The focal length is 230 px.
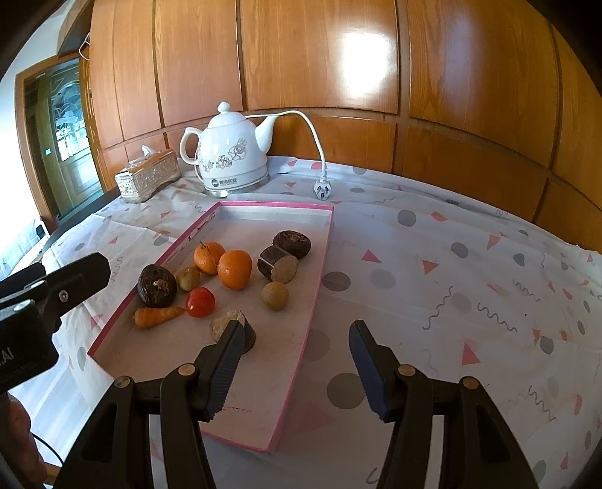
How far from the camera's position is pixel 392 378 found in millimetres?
69

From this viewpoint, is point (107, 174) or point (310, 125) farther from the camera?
point (107, 174)

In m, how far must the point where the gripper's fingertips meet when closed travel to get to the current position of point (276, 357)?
0.07

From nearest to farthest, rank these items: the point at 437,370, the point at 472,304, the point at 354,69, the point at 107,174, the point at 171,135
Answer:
the point at 437,370
the point at 472,304
the point at 354,69
the point at 171,135
the point at 107,174

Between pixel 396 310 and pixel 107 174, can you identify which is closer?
pixel 396 310

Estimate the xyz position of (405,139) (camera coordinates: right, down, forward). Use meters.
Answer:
(0.229, -0.255, 0.394)

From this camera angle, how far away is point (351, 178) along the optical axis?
459 millimetres

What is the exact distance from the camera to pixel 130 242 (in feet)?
1.12

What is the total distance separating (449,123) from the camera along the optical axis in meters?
0.32

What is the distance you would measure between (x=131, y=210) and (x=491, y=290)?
2.423ft

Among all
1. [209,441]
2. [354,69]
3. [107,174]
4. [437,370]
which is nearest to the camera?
[209,441]

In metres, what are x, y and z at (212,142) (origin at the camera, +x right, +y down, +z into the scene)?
(-0.162, -0.233, 0.387)

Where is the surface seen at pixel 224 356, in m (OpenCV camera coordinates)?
(-0.028, 0.036, 0.082)

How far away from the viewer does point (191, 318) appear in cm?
20.8

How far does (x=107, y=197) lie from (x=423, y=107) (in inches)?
38.82

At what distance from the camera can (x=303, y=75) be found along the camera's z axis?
1.266ft

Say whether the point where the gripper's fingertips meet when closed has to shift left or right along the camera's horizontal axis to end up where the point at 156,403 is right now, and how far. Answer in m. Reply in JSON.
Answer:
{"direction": "left", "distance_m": 0.048}

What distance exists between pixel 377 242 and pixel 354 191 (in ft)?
0.55

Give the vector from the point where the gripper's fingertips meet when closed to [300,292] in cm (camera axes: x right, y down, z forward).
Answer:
(0.3, -0.6, 10.2)

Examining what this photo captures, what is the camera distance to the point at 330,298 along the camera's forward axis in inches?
8.99

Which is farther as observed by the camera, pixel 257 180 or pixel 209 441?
pixel 257 180

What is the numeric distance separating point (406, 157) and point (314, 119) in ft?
0.72

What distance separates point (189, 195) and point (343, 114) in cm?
38.3

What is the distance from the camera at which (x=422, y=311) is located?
21.1 cm

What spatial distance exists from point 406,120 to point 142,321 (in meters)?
0.54

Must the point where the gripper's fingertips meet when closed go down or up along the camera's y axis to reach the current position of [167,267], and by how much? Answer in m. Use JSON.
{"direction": "up", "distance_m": 0.030}

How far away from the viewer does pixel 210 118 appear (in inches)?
21.79
